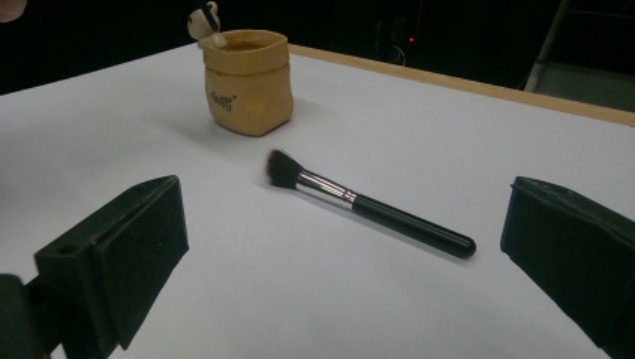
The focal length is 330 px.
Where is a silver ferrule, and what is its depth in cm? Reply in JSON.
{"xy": [313, 184], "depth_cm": 22.2}
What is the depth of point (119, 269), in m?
0.056
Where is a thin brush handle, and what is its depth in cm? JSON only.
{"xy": [384, 214], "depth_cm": 19.7}
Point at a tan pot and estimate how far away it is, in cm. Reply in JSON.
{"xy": [247, 81], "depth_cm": 26.9}
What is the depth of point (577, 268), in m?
0.069
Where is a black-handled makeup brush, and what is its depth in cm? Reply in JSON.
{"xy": [289, 175], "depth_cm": 22.9}
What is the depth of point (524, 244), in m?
0.081
